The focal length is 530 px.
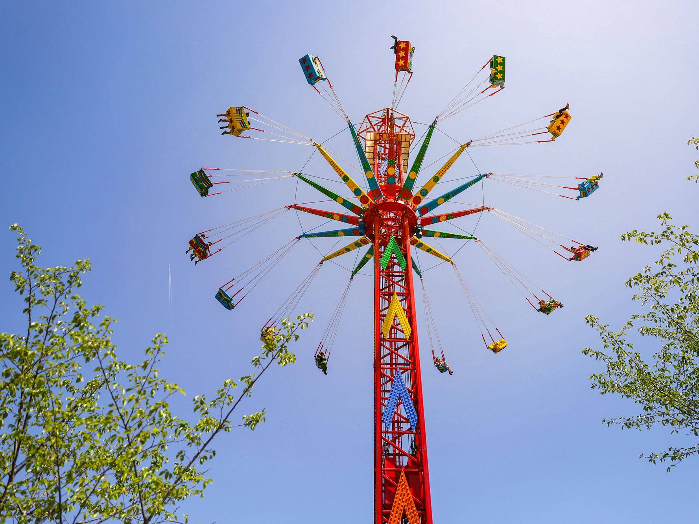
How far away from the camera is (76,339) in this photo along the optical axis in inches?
379

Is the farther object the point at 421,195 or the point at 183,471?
the point at 421,195

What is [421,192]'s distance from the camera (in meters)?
21.4

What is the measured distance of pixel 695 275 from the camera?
477 inches

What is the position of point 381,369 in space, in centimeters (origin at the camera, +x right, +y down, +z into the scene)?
(114, 379, 1881)

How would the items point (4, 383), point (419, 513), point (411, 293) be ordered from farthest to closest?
point (411, 293), point (419, 513), point (4, 383)

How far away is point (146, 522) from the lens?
919 centimetres

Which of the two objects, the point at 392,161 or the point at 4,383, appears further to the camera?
the point at 392,161

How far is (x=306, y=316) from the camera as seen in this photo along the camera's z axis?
36.9 ft

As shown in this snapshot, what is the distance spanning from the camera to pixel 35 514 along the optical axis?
8.80m

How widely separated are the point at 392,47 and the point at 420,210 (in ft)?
22.1

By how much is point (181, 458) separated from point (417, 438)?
30.2 ft

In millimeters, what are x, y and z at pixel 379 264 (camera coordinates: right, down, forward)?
(1139, 88, 20477)

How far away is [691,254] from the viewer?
39.9ft

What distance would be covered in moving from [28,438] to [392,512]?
10693mm

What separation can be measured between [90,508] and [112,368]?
258cm

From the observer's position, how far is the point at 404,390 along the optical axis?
17989 mm

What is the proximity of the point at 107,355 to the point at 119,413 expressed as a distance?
1.14 m

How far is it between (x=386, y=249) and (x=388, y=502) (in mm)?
8950

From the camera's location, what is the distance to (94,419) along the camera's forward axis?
31.6 ft

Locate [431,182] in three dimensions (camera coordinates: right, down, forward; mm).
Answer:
(3302, -3202, 21343)

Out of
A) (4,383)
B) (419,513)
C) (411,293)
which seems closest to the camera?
(4,383)

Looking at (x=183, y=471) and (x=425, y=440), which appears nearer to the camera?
(x=183, y=471)
